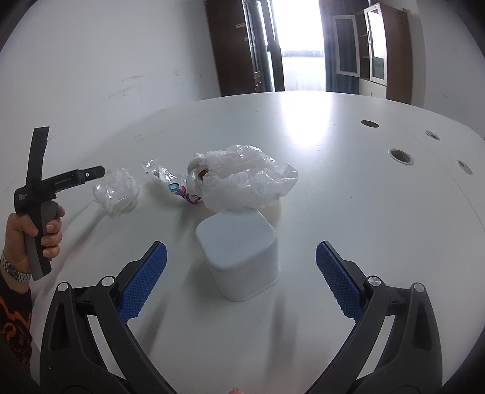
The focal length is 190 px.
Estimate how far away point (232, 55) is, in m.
1.86
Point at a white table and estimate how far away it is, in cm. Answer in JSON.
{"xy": [349, 188], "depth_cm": 24.9}
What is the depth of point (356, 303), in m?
0.06
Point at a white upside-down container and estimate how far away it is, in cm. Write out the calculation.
Location: (239, 252)
Edges: (209, 266), (277, 237)
Span in pixels = sqrt((277 - 209)^2 + (266 - 237)^2) = 74 px
Real span ≈ 5.4 cm
Depth = focal length * real span / span in pixels = 190 * 5.4 / 74 = 13.9 cm
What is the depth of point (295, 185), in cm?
27.2
